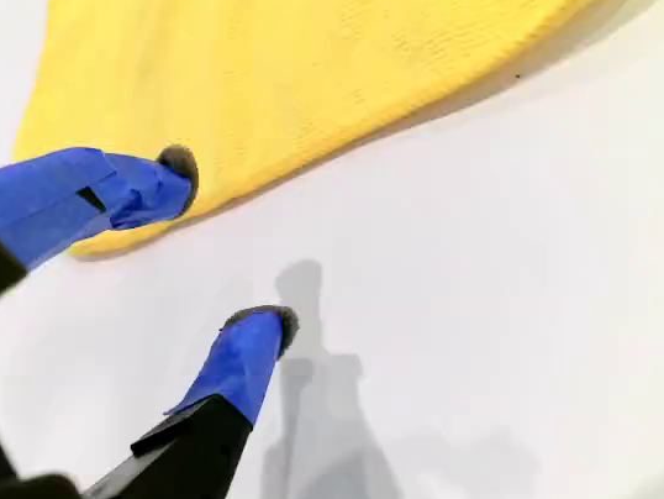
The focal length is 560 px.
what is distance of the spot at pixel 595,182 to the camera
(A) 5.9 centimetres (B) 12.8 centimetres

B

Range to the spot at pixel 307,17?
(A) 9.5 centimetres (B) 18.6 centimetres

B

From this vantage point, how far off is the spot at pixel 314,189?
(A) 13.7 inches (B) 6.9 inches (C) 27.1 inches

B

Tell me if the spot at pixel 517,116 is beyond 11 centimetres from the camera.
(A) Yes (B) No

A

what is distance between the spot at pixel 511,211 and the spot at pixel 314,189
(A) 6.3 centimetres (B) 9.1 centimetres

A

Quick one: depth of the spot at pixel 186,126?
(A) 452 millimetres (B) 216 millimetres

B

